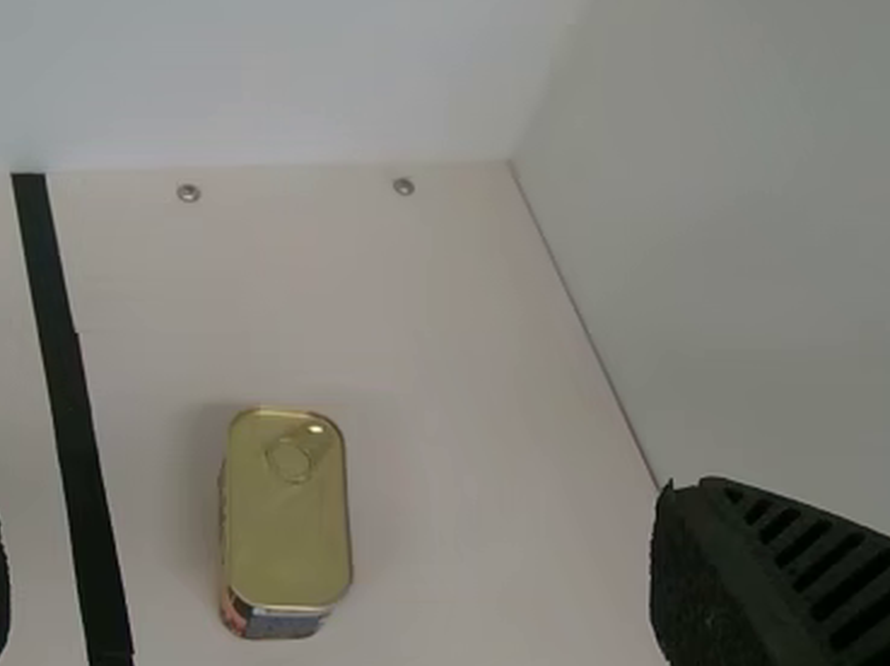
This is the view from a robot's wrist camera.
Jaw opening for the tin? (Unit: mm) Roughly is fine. 57 mm
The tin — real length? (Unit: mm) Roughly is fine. 106 mm
